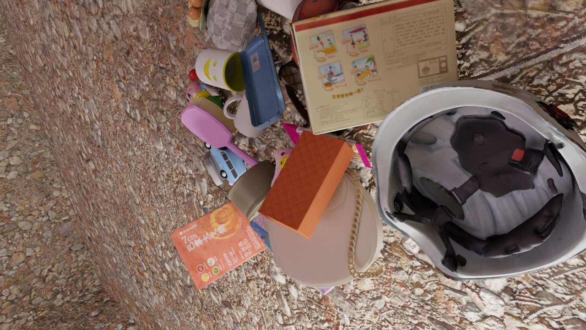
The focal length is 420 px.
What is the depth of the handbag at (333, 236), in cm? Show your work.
Edges: (277, 264), (374, 203)
True span: about 21.8 cm
Span in the image = sqrt((374 - 277)^2 + (264 - 203)^2) = 115 px
Depth = focal length * true span / span in the image = 420 * 21.8 / 115 = 79.6 cm
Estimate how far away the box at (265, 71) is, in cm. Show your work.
Edges: (257, 13), (280, 118)
True span: about 19.7 cm
Span in the image = sqrt((280 - 257)^2 + (118 - 13)^2) = 107 px
Depth = focal length * true span / span in the image = 420 * 19.7 / 107 = 77.3 cm
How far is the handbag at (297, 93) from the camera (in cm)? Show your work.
Edges: (286, 63), (341, 136)
True span: about 16.7 cm
Span in the image = sqrt((341 - 286)^2 + (136 - 63)^2) = 91 px
Depth = focal length * true span / span in the image = 420 * 16.7 / 91 = 77.1 cm
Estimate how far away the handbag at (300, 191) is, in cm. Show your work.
Edges: (331, 136), (284, 226)
True span: about 18.0 cm
Span in the image = sqrt((331 - 284)^2 + (226 - 136)^2) = 102 px
Depth = focal length * true span / span in the image = 420 * 18.0 / 102 = 74.1 cm
